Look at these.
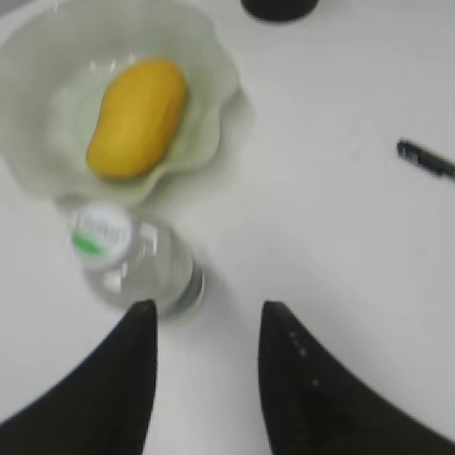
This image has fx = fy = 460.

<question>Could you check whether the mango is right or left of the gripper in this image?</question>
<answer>left</answer>
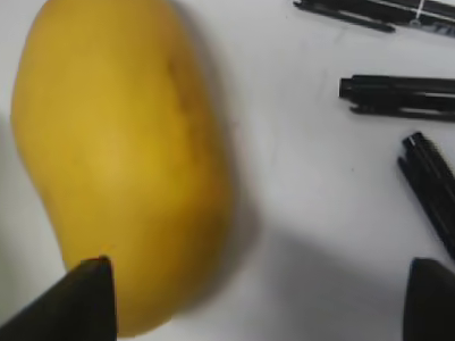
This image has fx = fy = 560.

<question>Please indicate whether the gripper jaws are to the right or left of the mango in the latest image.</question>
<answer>right</answer>
